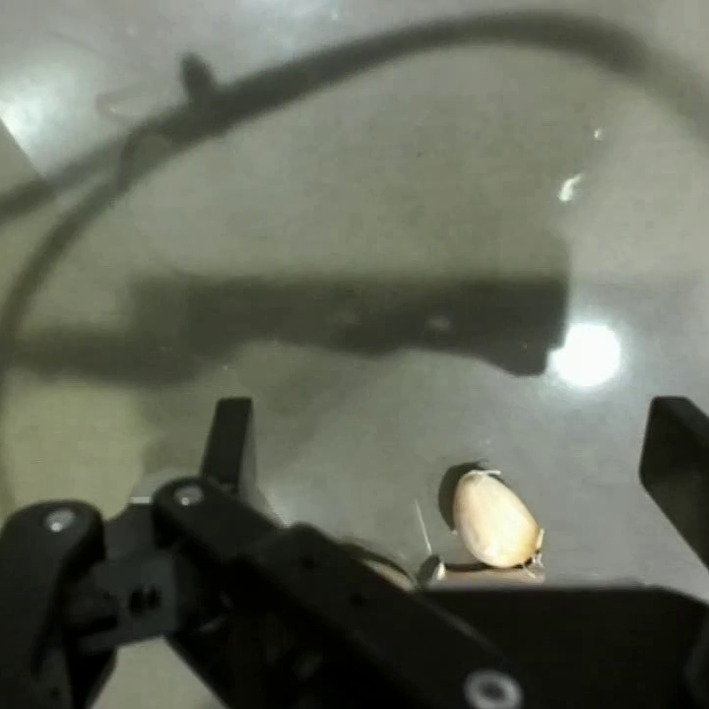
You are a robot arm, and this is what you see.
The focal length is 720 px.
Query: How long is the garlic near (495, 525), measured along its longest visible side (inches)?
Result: approximately 1.2 inches
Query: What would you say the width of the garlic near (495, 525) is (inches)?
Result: approximately 0.8 inches
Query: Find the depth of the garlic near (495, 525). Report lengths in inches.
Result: approximately 7.9 inches
